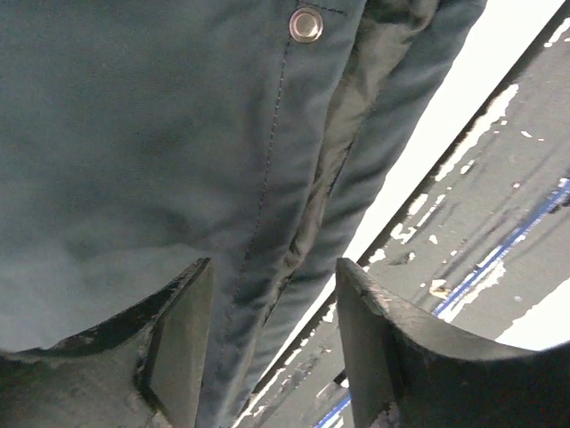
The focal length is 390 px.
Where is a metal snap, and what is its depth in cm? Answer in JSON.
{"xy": [305, 24], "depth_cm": 12.1}
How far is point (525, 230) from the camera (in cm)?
19.3
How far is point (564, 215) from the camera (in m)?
0.188
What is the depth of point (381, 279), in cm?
20.6
